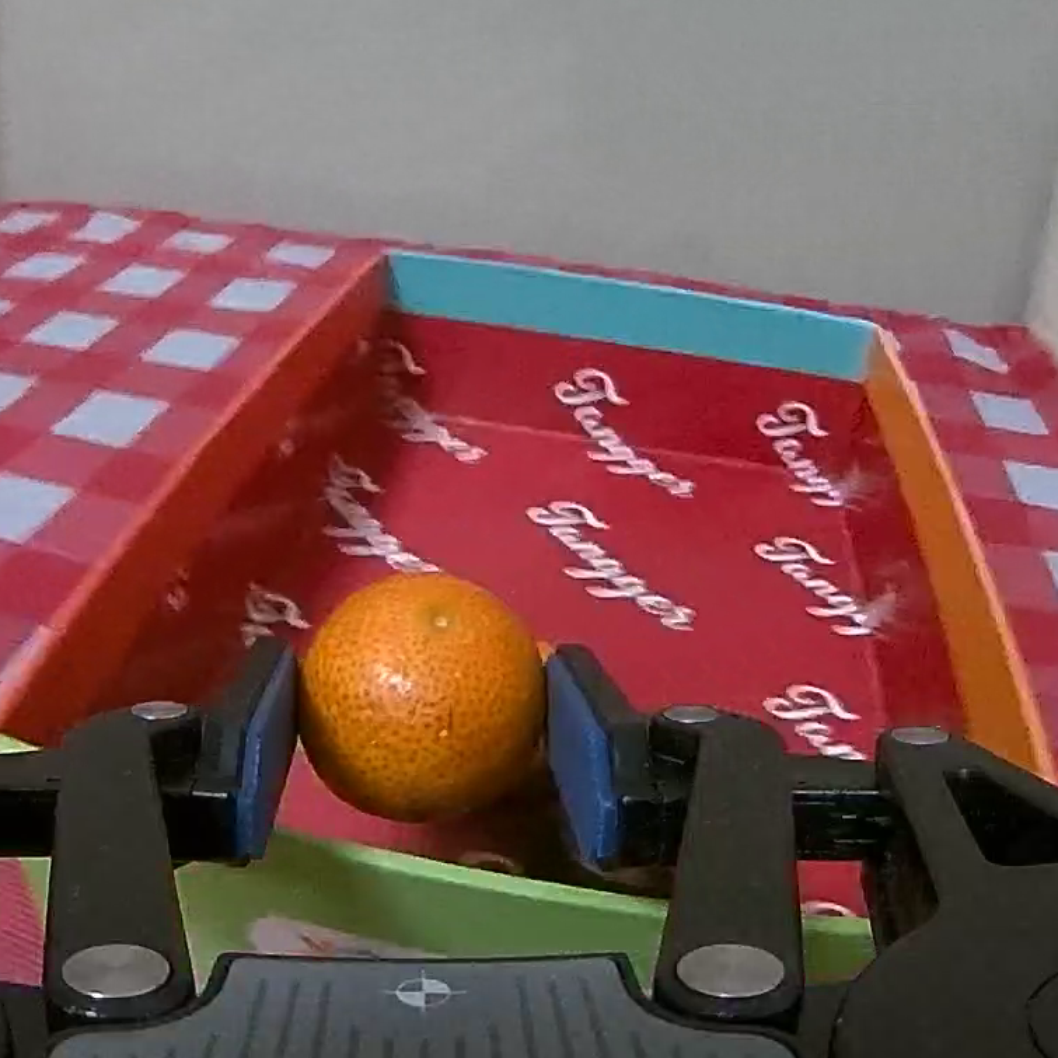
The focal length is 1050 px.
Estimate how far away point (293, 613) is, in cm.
26.6
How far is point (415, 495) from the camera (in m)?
0.321
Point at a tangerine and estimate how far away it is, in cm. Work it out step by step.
Location: (421, 684)
Endpoints: (421, 575), (421, 820)
Apparent span = 820 − 575 = 245 px
Physical span ≈ 3.5 cm
Depth = focal length × physical span / apparent span = 1050 × 3.5 / 245 = 15.0 cm
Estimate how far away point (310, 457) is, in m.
0.296
